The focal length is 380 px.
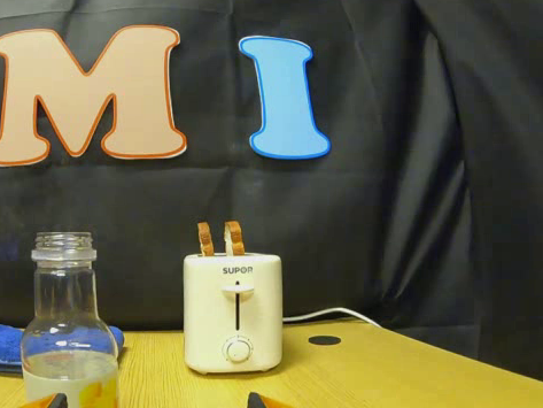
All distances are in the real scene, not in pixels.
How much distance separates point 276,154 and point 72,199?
38.4cm

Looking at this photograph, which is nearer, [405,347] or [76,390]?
[76,390]

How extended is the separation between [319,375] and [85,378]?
34.4cm

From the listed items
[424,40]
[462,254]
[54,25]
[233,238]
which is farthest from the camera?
[424,40]

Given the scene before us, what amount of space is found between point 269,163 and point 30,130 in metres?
0.447

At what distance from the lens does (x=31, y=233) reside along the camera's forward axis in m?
0.546

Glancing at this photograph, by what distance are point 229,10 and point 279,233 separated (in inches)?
21.53

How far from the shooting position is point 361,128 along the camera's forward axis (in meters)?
0.749

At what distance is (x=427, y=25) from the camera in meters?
0.847

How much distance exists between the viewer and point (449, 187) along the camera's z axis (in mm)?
776

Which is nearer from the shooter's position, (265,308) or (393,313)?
(265,308)

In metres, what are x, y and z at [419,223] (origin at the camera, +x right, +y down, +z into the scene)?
(0.329, 0.039, 0.762)

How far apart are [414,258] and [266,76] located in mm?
522

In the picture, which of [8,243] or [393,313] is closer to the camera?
[8,243]

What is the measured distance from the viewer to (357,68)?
30.55 inches

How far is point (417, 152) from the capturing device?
77.9 centimetres

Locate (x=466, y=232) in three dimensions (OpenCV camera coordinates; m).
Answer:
(0.454, 0.057, 0.756)

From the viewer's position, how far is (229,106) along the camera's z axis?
67.0cm

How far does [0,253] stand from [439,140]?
3.138 feet

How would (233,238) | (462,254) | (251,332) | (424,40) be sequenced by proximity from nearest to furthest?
1. (251,332)
2. (233,238)
3. (462,254)
4. (424,40)

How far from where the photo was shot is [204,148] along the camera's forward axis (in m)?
0.646

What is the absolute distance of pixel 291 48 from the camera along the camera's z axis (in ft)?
2.398

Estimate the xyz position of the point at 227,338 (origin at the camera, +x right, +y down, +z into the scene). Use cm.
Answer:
(-4.6, 18.3, 41.2)
